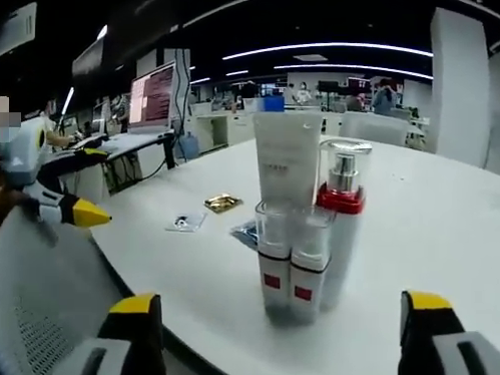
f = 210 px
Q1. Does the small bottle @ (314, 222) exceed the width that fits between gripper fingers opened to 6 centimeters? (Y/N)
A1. N

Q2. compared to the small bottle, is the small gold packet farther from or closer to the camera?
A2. Farther

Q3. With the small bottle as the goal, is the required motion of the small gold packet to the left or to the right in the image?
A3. Right

